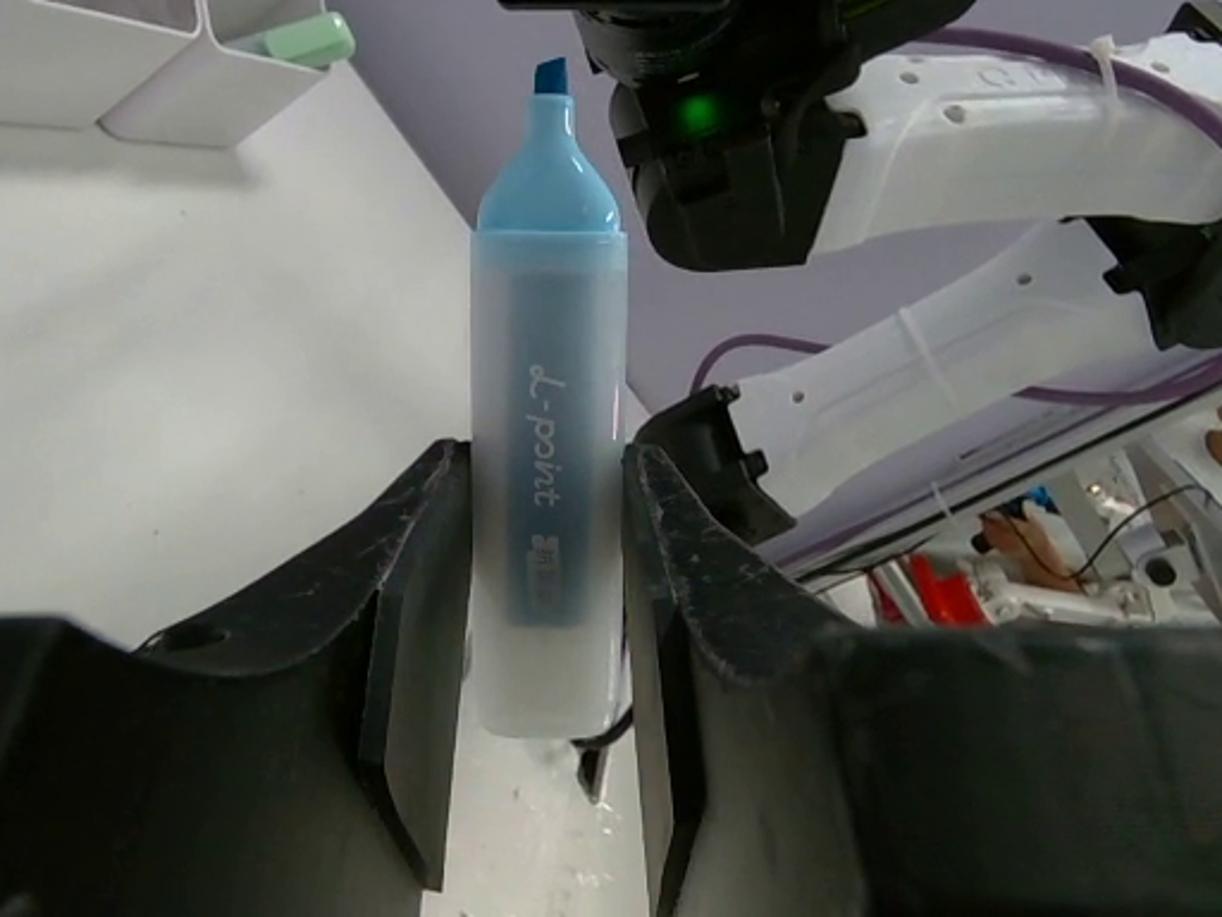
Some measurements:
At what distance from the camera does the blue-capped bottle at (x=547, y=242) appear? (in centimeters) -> 13.4 centimeters
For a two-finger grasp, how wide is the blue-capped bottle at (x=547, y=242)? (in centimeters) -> 2.2 centimeters
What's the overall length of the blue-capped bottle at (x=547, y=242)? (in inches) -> 4.0 inches
